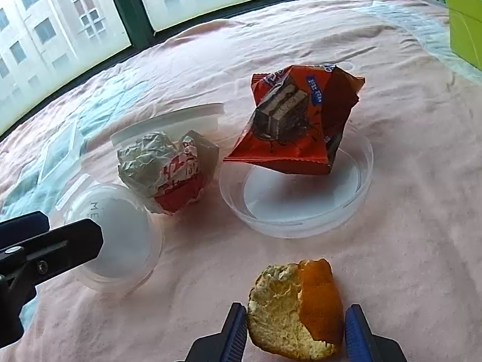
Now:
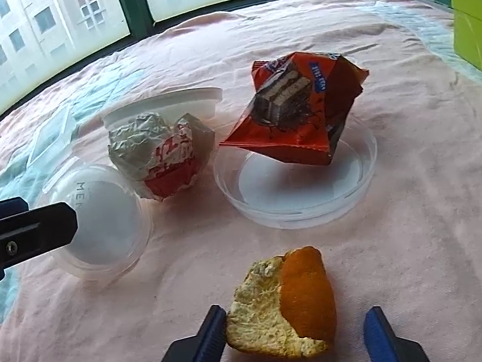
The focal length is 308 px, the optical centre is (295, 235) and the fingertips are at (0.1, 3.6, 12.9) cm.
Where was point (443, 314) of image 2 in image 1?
[440, 315]
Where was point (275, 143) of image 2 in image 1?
[276, 156]
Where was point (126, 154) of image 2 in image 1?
[135, 173]
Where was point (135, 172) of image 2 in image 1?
[145, 190]
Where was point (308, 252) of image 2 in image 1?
[322, 263]
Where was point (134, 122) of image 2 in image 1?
[141, 142]
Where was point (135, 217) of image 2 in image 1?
[146, 231]
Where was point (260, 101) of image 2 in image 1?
[260, 116]
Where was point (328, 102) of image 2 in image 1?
[324, 114]
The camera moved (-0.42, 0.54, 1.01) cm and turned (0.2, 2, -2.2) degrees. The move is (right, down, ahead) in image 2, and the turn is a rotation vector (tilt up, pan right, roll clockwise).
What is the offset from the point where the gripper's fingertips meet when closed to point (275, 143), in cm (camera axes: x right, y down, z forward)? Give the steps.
Match in image 1: (276, 156)
Lens distortion: too large to triangulate
Depth ≈ 16.6 cm
Right of the camera = (x − centre x) × depth / focal length = (275 − 295) × 16.6 / 308 = -1.1 cm
Down from the camera = (y − centre y) × depth / focal length = (143 − 235) × 16.6 / 308 = -5.0 cm
Offset = (right, down, depth) − fingertips = (-1.1, -5.0, 16.6) − (0.1, 3.6, 12.9) = (-1.2, -8.6, 3.7) cm
Would the fingertips close on that exact spot? no
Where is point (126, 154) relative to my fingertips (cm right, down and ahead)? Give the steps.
Match in image 1: (135, 173)
Lens distortion: too large to triangulate
Depth ≈ 14.4 cm
Right of the camera ≈ -9.2 cm
Down from the camera ≈ -4.4 cm
Offset = (right, down, depth) − fingertips = (-9.2, -4.4, 14.4) − (0.1, 3.6, 12.9) = (-9.3, -8.0, 1.5) cm
Would the fingertips close on that exact spot? no
